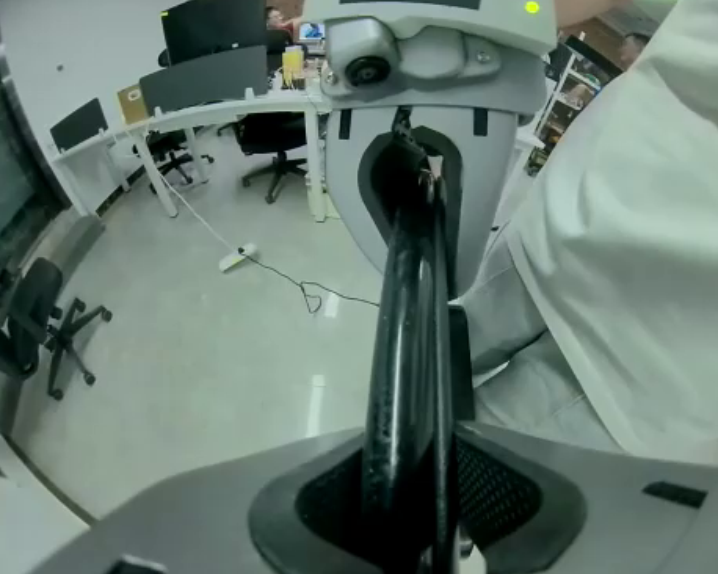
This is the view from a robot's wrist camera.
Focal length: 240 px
Q: Is the distance from the camera to the polished pale floor @ [204, 383] greater than the distance to the white power strip @ [235, 256]?
A: nope
Q: Is the distance from the camera to the spot at pixel [198, 352] greater than the distance to the spot at pixel [290, 195]?
A: nope
Q: Is the distance from the camera to the spot at pixel [256, 199] greater than the distance to the spot at pixel [220, 316]?
A: yep
Q: Is the distance from the camera to the spot at pixel [300, 185] greater than the distance to the spot at pixel [190, 306]?
A: yep
Q: Say the depth of the spot at pixel [424, 121]. No need to be exact. Answer in a sentence.
A: Relative to the camera, the spot at pixel [424, 121] sits at a depth of 0.1 meters.
